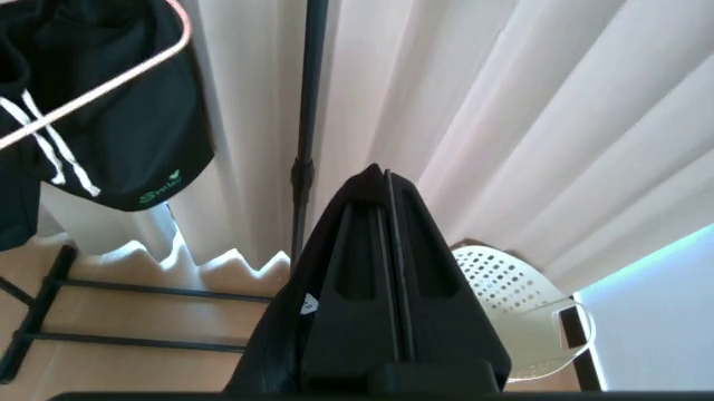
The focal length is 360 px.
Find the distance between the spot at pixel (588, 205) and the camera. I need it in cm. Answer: Roughly 89.3 centimeters from the viewpoint.
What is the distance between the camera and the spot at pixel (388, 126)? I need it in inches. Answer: It's 30.6 inches away.
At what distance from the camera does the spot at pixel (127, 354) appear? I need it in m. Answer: It's 1.059 meters away.
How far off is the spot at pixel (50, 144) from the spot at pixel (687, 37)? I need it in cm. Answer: Somewhere around 87.8 centimeters.
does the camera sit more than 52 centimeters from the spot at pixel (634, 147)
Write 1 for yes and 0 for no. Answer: 1
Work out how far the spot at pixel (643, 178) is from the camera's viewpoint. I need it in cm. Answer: That's 80.2 centimeters.
